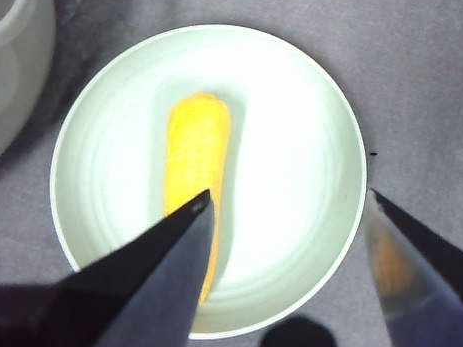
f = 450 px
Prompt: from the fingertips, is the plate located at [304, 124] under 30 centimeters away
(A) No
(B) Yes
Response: B

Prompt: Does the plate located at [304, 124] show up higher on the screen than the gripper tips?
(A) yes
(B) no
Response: A

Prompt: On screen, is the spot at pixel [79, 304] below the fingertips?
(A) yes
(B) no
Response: A

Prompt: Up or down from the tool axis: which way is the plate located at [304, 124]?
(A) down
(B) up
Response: A

